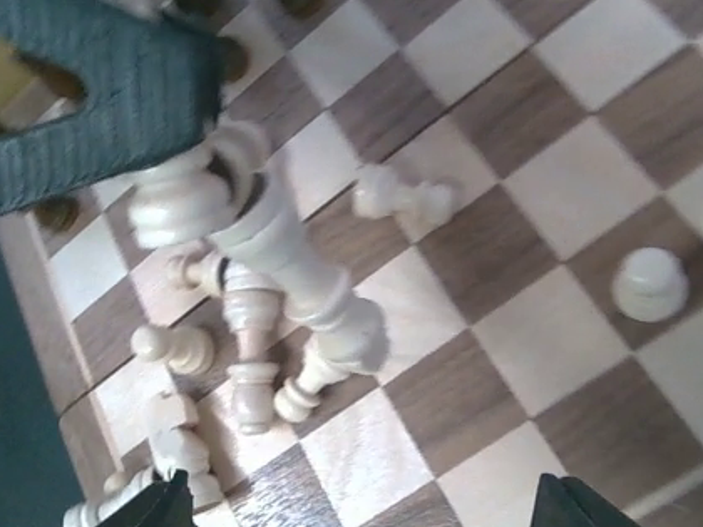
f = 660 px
Seen from the camera, the board at x=569, y=184 lies at a depth of 180 millimetres.
Going straight from the board at x=569, y=184 to pixel x=442, y=107 covers 46 millimetres.
Pixel x=210, y=427 has a depth from the camera of 207 millimetres.
The z-distance from the camera to pixel x=29, y=258 is 260 millimetres.
In camera coordinates, pixel x=364, y=37 has a depth of 219 millimetres.
Between pixel x=364, y=37 and pixel x=216, y=174, the distance is 131 millimetres.
Pixel x=615, y=111 lies at roughly 180 millimetres from the camera.
Along the camera's viewing axis, pixel x=442, y=107 is 201 millimetres out.
